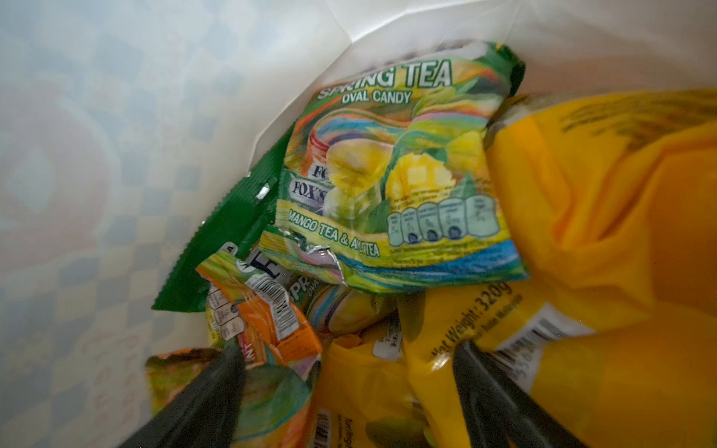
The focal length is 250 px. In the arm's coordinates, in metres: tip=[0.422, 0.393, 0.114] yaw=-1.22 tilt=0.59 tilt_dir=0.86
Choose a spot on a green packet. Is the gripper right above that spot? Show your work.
Green packet: at (242, 215)
Where the gripper would land: (375, 318)
Gap right in the image ≈ -0.072 m
Gap up in the image ≈ 0.053 m
Image right, in the arm's axes = (cos(yaw), sin(yaw)) = (cos(-1.22), sin(-1.22)) = (0.344, -0.939)
Image up, in the arm's axes = (-sin(yaw), cos(yaw)) = (0.939, 0.344)
Move = gap right · image right + gap up · image up = -0.072 · (0.344, -0.939) + 0.053 · (0.939, 0.344) = (0.025, 0.086) m
Goal = tip + move = (0.422, 0.393) + (0.025, 0.086) = (0.447, 0.479) m
Distance to move = √(0.025² + 0.086²) = 0.090 m
Lined up (within 0.02 m)? 0.090 ≥ 0.02, so no
